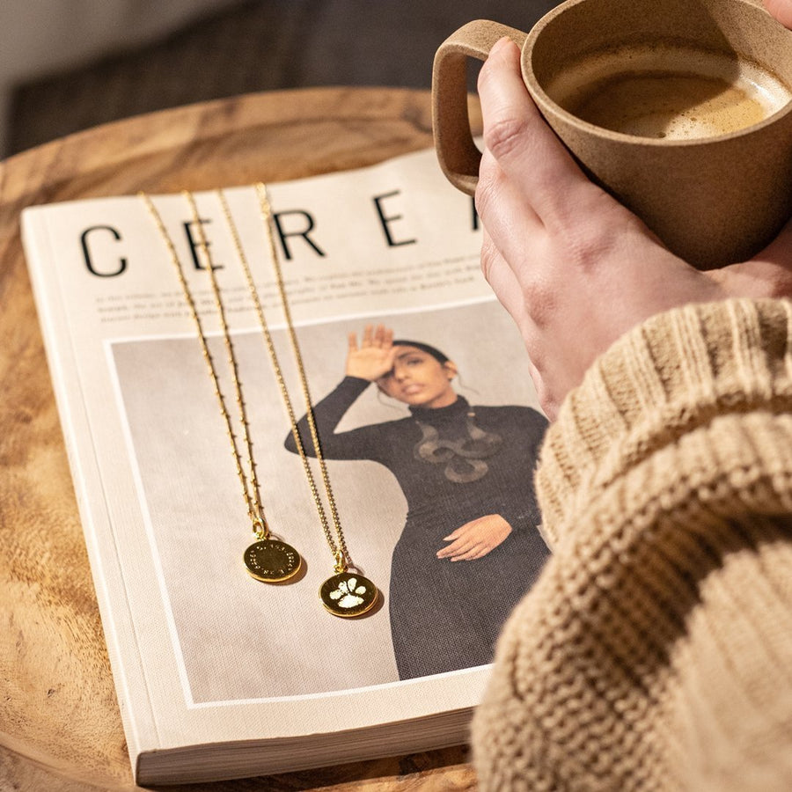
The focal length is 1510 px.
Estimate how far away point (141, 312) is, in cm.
67.7
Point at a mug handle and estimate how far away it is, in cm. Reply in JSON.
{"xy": [455, 99], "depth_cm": 56.8}
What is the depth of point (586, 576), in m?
0.45
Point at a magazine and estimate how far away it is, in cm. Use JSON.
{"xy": [374, 442], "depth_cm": 61.9}
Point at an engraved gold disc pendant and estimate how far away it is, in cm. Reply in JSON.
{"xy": [348, 594], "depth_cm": 56.2}
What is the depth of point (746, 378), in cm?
45.1
